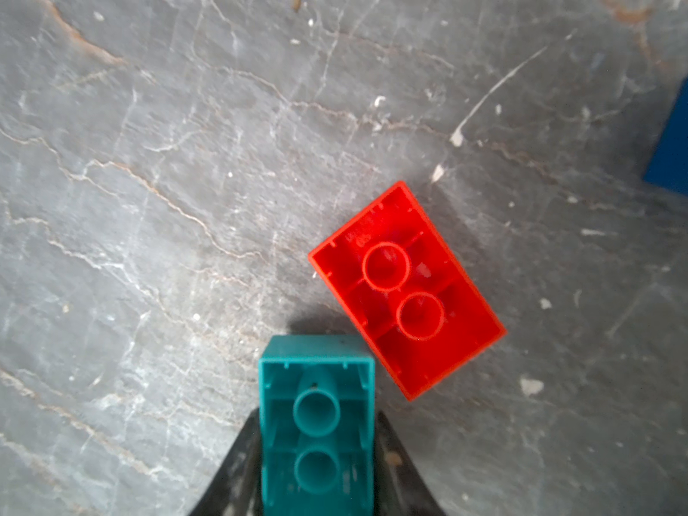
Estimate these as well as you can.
Input: depth of the point at (288, 366)
Output: 76 millimetres.
Input: depth of the point at (250, 50)
Output: 96 millimetres.
Input: depth of the point at (431, 180)
Output: 100 millimetres.
Input: depth of the point at (72, 135)
Output: 98 millimetres.
Input: depth of the point at (572, 78)
Output: 97 millimetres.
Input: depth of the red brick at (406, 290)
Output: 82 millimetres.
